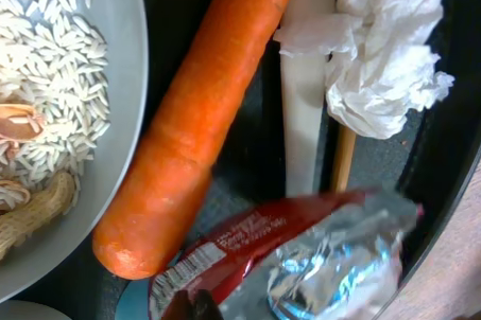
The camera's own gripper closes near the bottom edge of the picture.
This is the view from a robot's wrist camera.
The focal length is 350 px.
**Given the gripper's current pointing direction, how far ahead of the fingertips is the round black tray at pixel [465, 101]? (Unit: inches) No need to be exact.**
4

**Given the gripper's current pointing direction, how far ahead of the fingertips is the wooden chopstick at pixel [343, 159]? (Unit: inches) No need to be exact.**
3

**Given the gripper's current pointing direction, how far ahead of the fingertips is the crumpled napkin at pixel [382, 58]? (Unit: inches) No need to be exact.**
2

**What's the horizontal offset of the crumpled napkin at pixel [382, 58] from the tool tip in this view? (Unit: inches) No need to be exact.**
right 3

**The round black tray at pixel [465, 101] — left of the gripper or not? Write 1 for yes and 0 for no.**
0

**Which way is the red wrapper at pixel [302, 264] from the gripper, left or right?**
right

